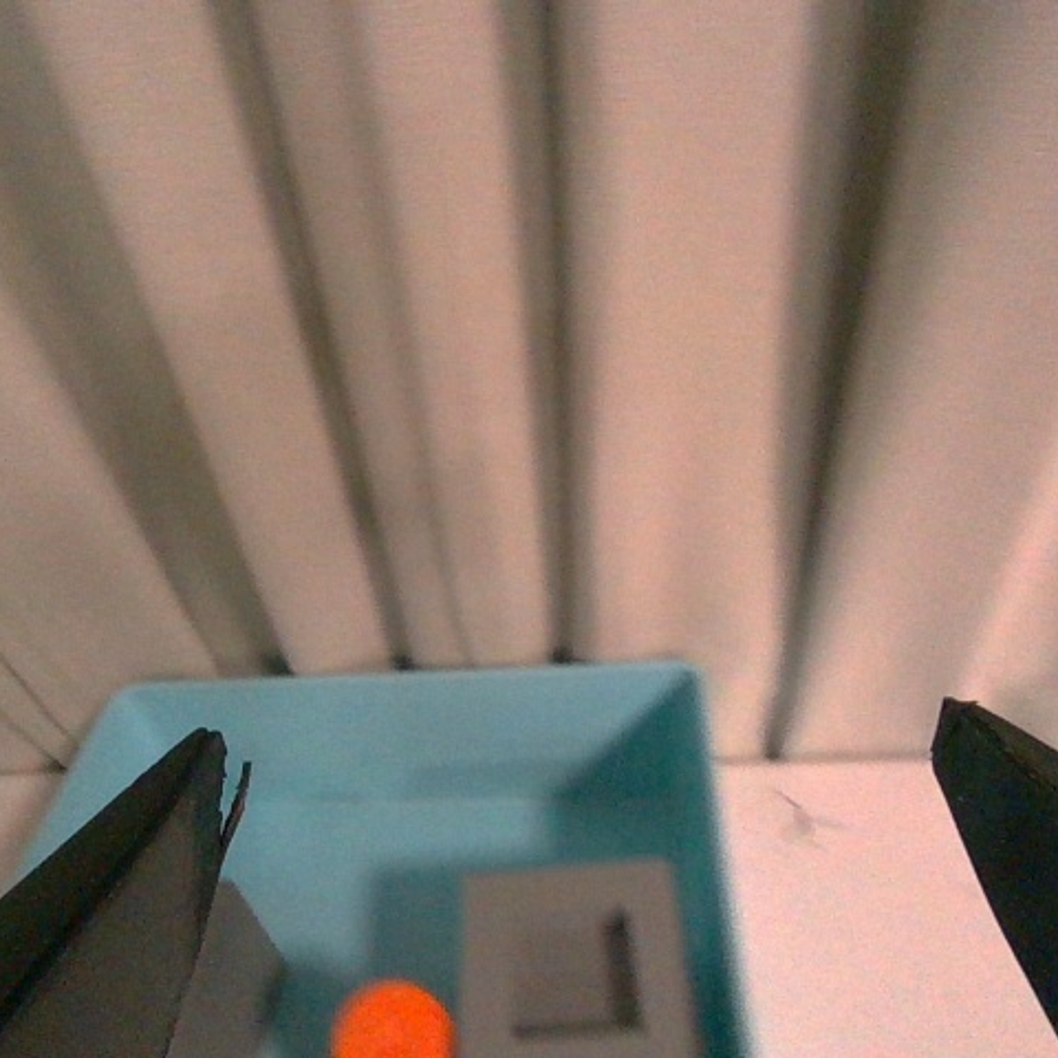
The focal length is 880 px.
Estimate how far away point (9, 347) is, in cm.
35.6
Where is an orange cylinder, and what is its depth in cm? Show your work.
Location: (393, 1023)
Edge pixels: (336, 1018), (450, 1018)
Apparent size = 450 - 336 = 114 px
True size ≈ 4.5 cm
Distance from the camera = focal length · true size / apparent size = 880 · 4.5 / 114 = 34.7 cm
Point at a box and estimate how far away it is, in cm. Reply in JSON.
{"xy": [494, 739], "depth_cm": 46.7}
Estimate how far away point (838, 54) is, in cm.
26.8
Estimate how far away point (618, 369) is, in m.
0.322
